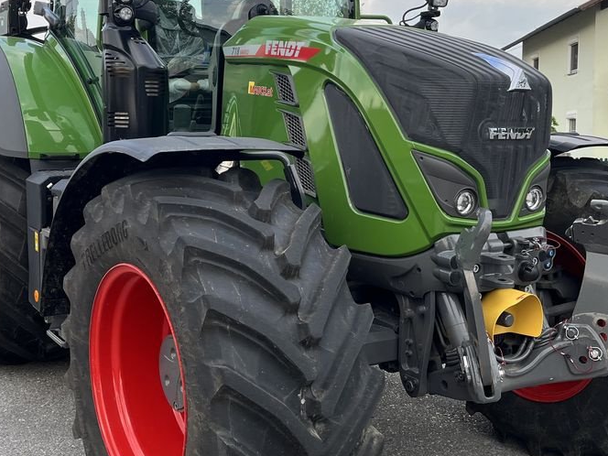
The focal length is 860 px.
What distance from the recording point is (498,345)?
3124 mm

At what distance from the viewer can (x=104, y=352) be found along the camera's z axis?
10.5 feet

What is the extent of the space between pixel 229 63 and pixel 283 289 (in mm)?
1496

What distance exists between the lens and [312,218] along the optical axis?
2635 millimetres

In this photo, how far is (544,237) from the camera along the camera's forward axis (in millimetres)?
3176

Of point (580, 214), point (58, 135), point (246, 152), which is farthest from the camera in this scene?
point (58, 135)

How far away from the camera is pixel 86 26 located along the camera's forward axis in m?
4.37

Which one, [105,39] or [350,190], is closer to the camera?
[350,190]

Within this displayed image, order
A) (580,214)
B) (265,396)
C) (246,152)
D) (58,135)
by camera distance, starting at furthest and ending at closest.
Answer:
(58,135) → (580,214) → (246,152) → (265,396)

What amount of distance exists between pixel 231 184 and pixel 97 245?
0.54 meters

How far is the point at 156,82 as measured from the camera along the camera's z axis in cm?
369

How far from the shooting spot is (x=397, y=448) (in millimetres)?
3861

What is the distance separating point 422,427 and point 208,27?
215cm

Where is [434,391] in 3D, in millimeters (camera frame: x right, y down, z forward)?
(442, 552, 2935)

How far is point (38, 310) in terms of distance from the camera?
397cm

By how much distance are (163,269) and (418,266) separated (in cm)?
87

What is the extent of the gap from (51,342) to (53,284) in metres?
1.13

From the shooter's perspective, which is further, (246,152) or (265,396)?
(246,152)

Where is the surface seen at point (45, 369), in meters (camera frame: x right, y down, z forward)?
(-1.49, 0.81, 4.96)

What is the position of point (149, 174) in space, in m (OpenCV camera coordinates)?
(-0.53, -0.18, 2.92)

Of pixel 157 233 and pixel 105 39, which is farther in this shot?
pixel 105 39

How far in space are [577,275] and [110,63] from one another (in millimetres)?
2195

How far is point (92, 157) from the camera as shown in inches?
121
